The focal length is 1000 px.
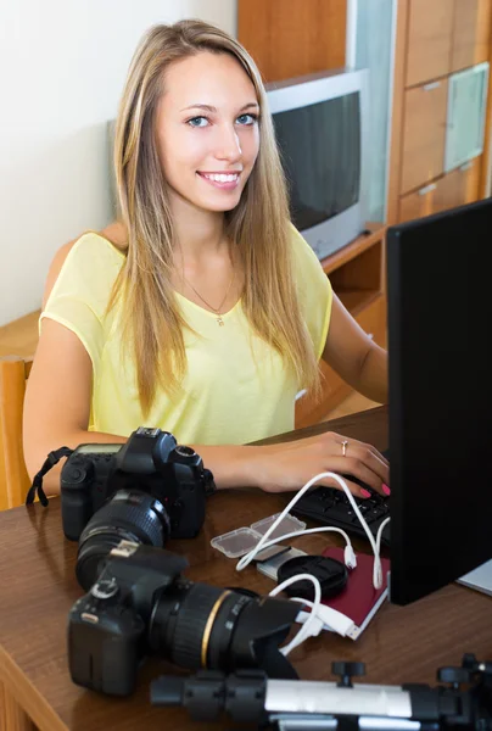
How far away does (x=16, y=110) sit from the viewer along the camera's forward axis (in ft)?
8.14

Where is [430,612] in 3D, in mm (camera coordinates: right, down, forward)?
(191, 255, 1031)

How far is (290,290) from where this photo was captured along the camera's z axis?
5.53 ft

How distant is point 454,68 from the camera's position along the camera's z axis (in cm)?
430

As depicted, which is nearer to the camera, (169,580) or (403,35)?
(169,580)

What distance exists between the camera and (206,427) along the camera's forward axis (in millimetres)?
1641

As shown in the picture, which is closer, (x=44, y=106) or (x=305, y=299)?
(x=305, y=299)

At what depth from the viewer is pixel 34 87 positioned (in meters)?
2.52

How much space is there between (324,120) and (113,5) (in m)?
0.80

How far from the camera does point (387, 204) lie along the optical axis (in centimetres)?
390

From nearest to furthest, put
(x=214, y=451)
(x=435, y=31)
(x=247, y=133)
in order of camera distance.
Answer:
(x=214, y=451), (x=247, y=133), (x=435, y=31)

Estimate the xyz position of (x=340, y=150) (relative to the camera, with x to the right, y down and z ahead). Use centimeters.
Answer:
(32, -73, 337)

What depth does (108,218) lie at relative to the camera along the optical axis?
2873 mm

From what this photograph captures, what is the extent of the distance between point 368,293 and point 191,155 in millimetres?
2319

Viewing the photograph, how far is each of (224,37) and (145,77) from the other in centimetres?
15

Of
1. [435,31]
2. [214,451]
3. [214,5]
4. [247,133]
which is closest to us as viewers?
[214,451]

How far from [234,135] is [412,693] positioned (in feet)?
3.31

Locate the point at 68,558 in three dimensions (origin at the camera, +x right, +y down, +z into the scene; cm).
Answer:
(-20, 22, 114)

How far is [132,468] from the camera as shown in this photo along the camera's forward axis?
3.59ft

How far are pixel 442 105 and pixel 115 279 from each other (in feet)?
9.78

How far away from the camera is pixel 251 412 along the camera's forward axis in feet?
5.47

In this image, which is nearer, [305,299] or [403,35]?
[305,299]

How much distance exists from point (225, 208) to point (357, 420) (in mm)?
397
